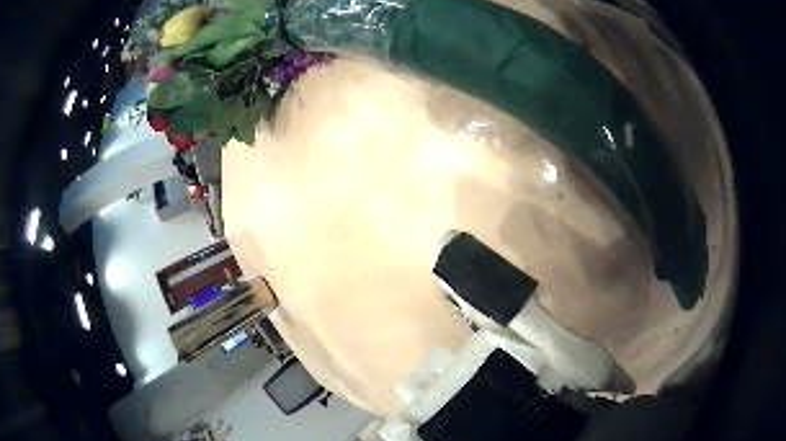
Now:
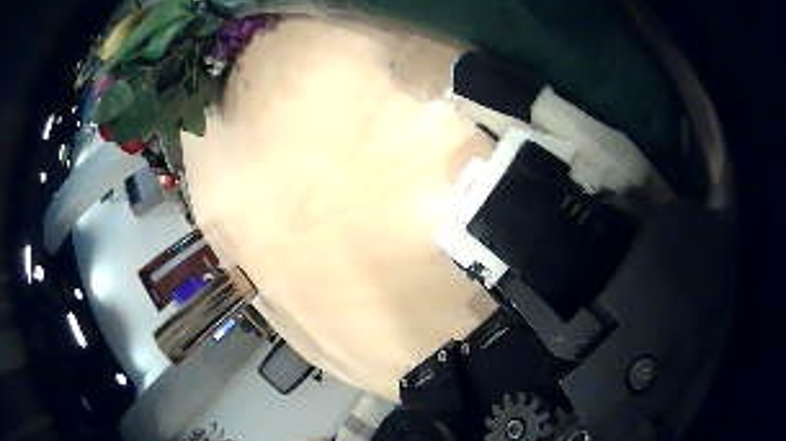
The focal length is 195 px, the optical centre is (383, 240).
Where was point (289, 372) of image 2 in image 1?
[296, 392]
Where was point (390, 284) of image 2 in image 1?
[416, 296]
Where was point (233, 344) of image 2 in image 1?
[241, 356]
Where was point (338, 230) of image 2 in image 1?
[372, 243]
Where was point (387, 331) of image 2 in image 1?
[408, 345]
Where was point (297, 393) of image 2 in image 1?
[301, 414]
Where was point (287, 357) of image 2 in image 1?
[295, 377]
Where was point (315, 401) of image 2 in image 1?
[319, 422]
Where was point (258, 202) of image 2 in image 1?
[296, 216]
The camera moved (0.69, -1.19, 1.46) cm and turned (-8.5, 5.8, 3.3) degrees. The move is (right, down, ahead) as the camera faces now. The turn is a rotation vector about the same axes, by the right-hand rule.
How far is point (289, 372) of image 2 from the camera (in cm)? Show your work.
Match in image 1: (296, 392)
Lens distortion: too large to triangulate
Estimated depth ~ 161.6 cm
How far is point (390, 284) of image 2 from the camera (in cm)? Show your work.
Match in image 1: (416, 296)
Lens distortion: small
With the camera's turn undone = (416, 296) rotated by (8.5, -5.8, -3.3) degrees = (397, 264)
Parallax in y = 264 - 284 = -20 px
Pixels from centre = 264 - 240 = 24 px
Depth = (focal length * move down - pixels from centre * move ahead) / parallax = (195 * (-1.19) - 24 * 1.46) / (-20) = (-232.05 - 35.04) / (-20) = -267.09 / (-20) = 13.4 cm
